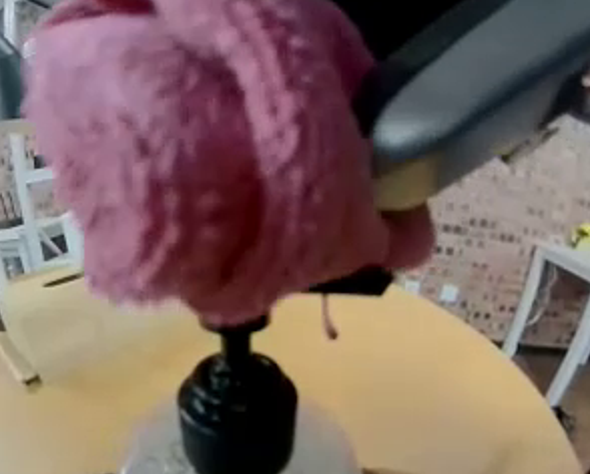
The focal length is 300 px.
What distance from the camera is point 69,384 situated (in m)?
0.21

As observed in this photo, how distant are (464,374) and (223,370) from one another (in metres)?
0.32

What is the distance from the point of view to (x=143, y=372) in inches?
9.56

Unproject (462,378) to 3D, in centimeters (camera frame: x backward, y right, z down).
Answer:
(-28.2, 18.1, 13.4)

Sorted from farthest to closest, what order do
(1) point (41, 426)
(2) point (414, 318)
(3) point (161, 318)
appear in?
(2) point (414, 318) → (3) point (161, 318) → (1) point (41, 426)

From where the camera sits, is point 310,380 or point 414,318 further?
point 414,318

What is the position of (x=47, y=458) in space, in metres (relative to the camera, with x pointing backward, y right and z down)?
(-0.125, -0.171, 0.147)

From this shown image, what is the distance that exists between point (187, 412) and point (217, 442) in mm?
12

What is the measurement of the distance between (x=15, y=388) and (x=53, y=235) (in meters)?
1.40

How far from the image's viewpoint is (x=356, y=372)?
28.0 centimetres

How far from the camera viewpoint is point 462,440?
0.646 feet

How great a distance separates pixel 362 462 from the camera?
0.566ft

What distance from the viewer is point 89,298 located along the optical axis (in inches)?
10.45

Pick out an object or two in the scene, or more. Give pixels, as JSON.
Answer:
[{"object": "bunched cloth", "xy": [195, 119]}]

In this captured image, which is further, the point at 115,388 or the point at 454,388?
the point at 454,388

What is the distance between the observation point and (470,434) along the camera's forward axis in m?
0.20

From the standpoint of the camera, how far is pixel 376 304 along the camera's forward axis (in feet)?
1.50

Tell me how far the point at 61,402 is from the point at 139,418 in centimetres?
8.2
